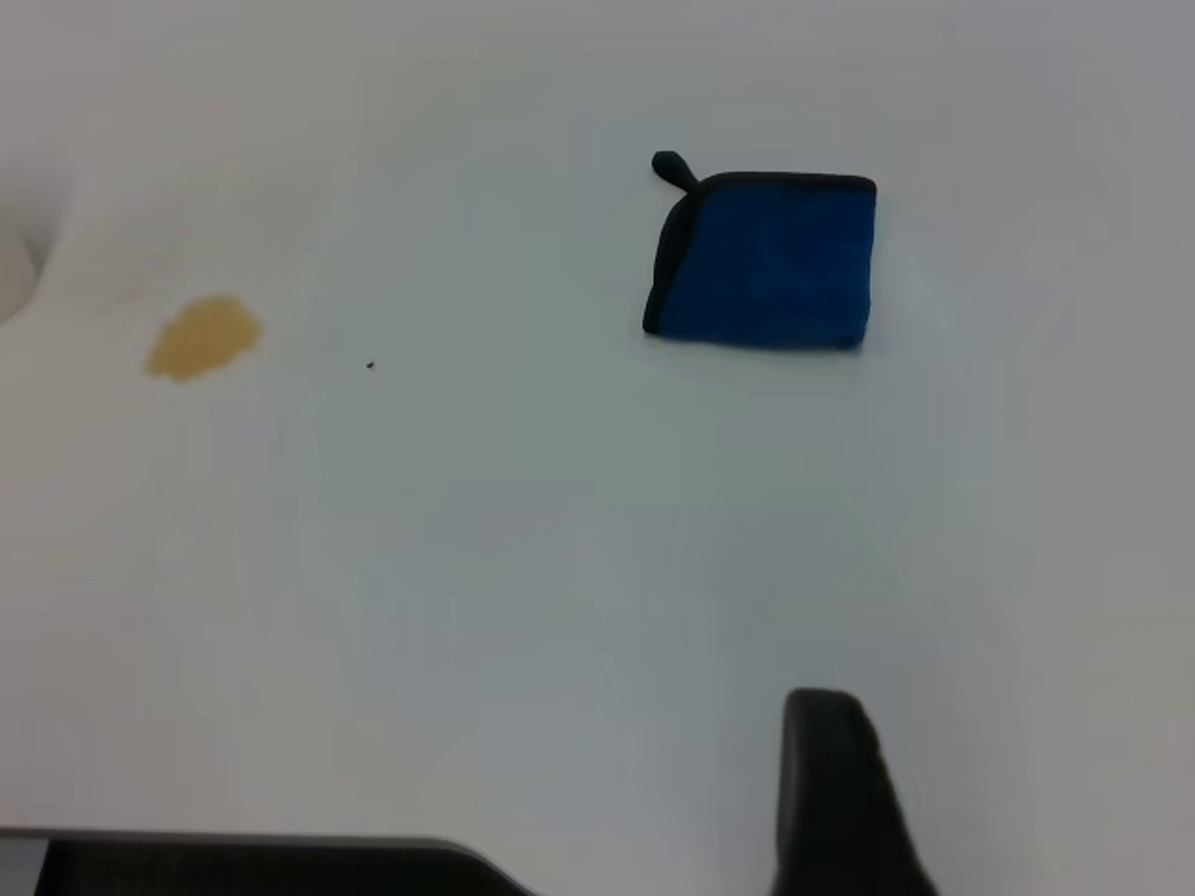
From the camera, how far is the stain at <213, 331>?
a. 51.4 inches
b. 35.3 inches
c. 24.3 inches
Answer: c. 24.3 inches
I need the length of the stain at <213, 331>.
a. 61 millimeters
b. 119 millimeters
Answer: a. 61 millimeters
